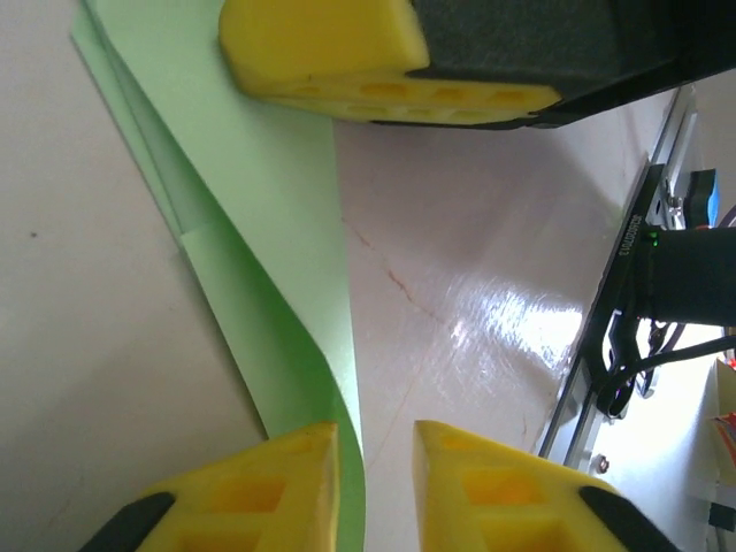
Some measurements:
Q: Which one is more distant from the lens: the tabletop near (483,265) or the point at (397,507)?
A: tabletop near (483,265)
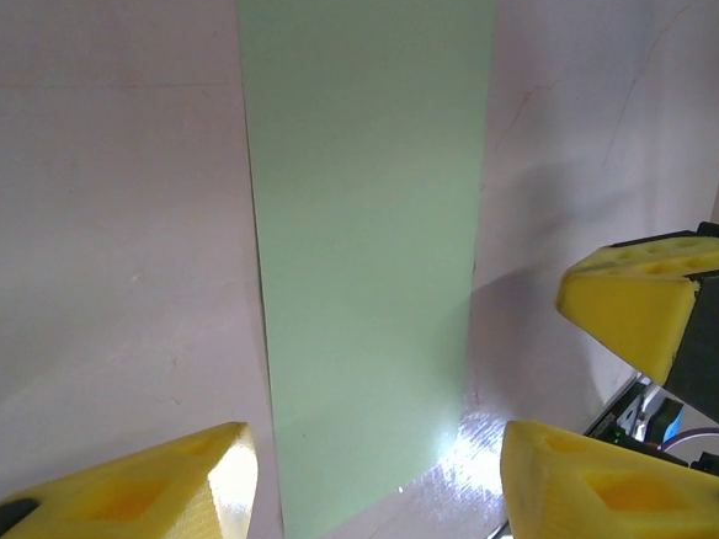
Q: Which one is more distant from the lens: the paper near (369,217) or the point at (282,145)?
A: paper near (369,217)
